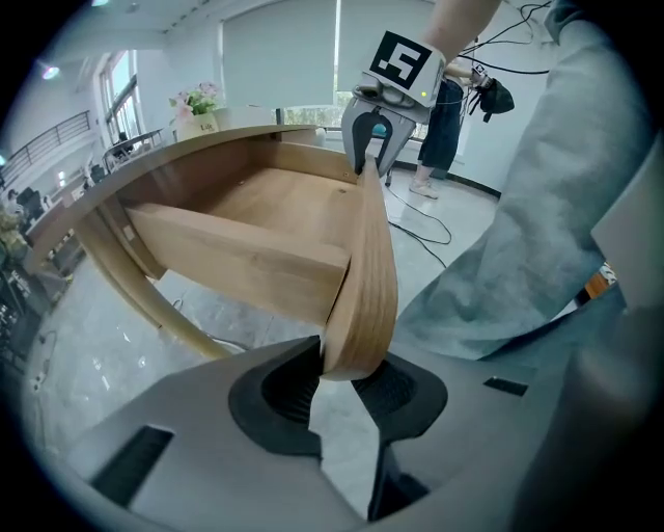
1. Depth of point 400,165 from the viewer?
1.822m
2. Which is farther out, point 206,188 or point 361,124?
Point 206,188
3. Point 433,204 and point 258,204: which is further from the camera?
Point 433,204
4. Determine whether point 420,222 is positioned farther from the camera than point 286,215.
Yes
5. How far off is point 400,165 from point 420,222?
1.482m
